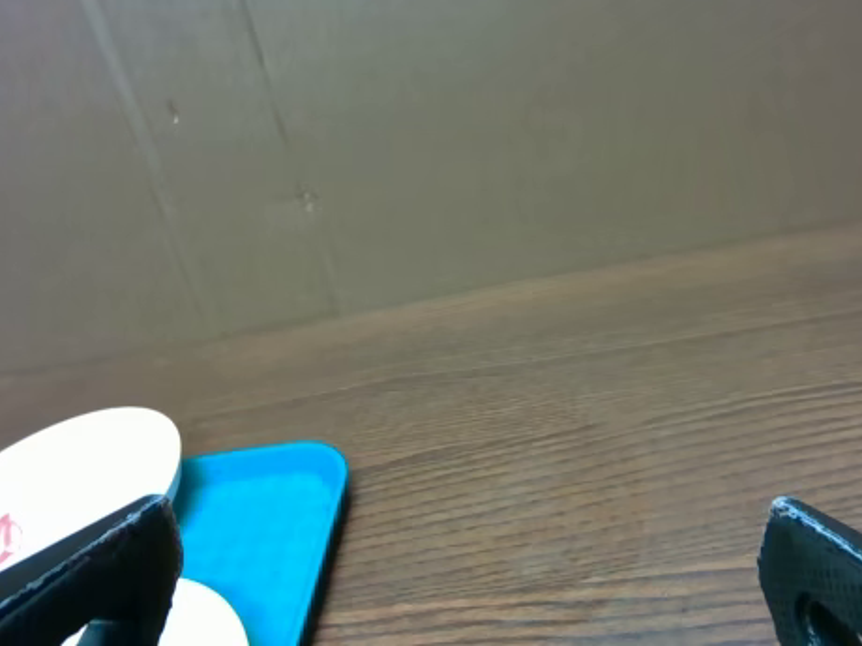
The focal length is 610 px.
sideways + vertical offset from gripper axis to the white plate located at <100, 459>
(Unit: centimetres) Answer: 27.2 centimetres to the left; 21.6 centimetres down
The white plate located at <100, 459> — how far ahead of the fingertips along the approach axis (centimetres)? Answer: Approx. 28.4 centimetres
